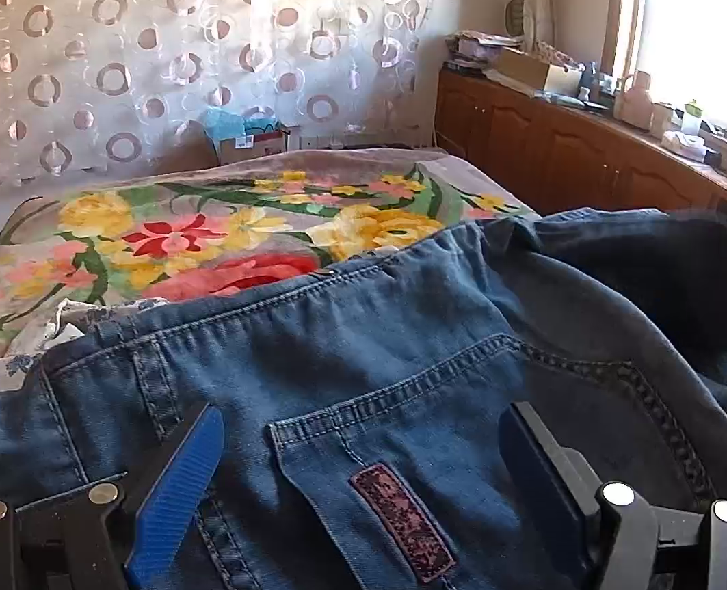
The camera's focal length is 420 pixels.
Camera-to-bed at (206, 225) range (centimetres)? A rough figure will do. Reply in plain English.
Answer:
86 cm from the camera.
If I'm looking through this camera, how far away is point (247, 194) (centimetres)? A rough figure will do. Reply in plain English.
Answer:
101 cm.
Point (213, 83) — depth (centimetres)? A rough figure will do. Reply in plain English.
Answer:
It's roughly 156 cm from the lens.
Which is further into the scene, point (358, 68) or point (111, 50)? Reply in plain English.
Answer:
I'd go with point (358, 68).
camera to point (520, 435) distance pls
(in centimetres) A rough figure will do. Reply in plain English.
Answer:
Looks like 10 cm.
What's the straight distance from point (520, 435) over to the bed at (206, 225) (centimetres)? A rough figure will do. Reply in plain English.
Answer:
87 cm
